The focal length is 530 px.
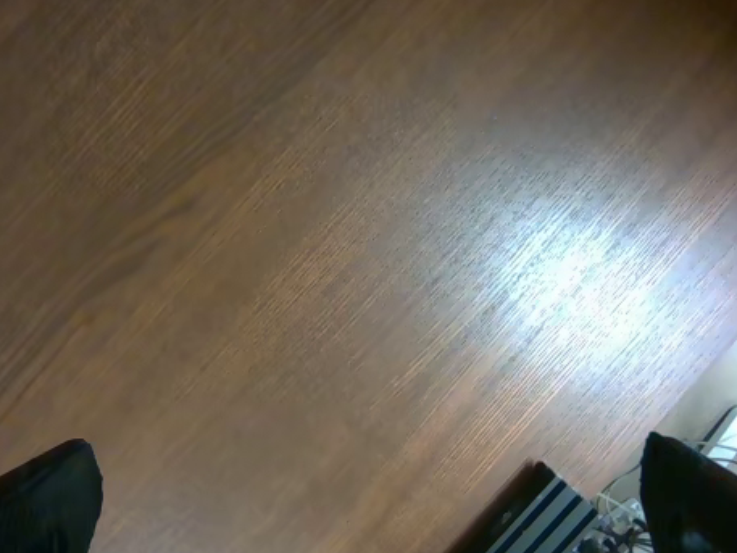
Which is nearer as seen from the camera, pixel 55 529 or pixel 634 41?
pixel 55 529

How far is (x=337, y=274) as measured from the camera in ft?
1.15

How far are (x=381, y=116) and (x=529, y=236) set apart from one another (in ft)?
0.44

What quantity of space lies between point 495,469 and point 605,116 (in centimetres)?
27.3

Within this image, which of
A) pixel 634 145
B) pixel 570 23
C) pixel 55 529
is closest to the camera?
pixel 55 529

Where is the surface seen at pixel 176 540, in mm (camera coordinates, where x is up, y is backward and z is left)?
(-187, -361, 135)

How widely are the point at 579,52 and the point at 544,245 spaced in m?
0.13

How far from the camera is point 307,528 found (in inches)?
15.01

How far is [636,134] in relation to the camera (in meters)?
0.38

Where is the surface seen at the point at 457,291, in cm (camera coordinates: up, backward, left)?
(-1.0, -37.2, -6.2)

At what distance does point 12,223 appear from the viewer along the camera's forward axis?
30.3 cm

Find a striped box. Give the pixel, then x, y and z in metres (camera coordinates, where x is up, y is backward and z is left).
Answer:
(547,523), at (-0.190, -0.404, -0.137)

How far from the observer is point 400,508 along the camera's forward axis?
395mm

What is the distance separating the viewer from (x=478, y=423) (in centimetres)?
39.6

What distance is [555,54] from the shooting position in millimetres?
357

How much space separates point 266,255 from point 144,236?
0.251 ft

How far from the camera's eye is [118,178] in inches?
12.25

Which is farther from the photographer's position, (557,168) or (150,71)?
(557,168)
